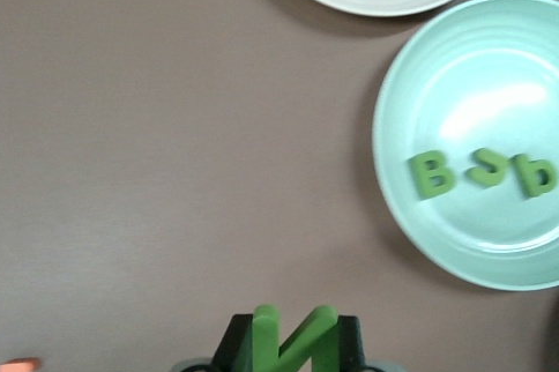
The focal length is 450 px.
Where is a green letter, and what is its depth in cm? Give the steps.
Location: (435, 179)
Edge pixels: (426, 153), (440, 194)
Size in pixels = sqrt((440 - 426)^2 + (194 - 153)^2) = 43 px
Real size: about 3.0 cm
Distance = focal length * real size / size in pixels = 450 * 3.0 / 43 = 31.4 cm
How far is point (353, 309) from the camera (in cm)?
31.0
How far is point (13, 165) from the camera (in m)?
0.296
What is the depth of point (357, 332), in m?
0.148
